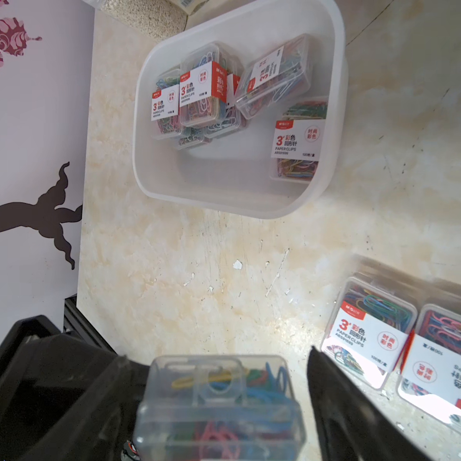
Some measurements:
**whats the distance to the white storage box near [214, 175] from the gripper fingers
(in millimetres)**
255

